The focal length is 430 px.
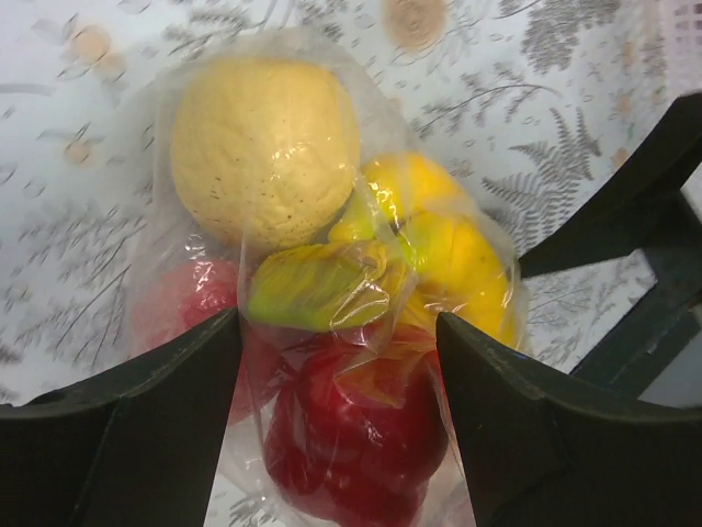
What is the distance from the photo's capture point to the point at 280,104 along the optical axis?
0.477 feet

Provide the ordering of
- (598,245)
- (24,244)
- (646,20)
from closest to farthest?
1. (24,244)
2. (598,245)
3. (646,20)

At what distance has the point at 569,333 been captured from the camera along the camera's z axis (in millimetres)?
378

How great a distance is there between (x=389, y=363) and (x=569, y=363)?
1.078ft

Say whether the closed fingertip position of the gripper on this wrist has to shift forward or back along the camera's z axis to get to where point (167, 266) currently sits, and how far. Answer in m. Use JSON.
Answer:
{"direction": "forward", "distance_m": 0.051}

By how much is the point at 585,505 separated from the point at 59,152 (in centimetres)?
20.6

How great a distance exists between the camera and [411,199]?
0.179m

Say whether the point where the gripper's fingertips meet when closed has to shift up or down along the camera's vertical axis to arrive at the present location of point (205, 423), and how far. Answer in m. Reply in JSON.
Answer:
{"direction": "down", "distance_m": 0.022}

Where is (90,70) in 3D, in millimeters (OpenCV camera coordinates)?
(-102, -79, 172)

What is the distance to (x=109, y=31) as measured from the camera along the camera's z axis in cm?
17.1

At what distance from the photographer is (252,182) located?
0.481ft

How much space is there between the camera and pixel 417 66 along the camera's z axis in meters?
0.237

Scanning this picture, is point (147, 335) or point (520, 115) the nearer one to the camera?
point (147, 335)

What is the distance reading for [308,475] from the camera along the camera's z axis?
121mm

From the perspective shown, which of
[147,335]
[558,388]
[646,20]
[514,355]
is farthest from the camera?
[646,20]

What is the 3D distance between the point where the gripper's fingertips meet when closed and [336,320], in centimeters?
1.6

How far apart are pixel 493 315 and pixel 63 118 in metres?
0.202

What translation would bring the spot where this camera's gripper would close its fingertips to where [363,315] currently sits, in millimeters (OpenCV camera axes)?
(8, -3, -14)

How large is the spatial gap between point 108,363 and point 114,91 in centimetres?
12.5

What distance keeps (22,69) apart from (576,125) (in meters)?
0.326

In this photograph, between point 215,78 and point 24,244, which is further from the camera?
point 24,244

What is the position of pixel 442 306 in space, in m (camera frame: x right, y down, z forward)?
(0.041, 0.016, 0.178)

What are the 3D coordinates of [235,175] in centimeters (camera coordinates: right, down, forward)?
(-3.7, -3.2, 14.7)

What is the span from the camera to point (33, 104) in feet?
0.548

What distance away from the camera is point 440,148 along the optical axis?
26.0 centimetres

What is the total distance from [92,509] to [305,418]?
0.208 ft

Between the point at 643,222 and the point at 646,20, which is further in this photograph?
the point at 646,20
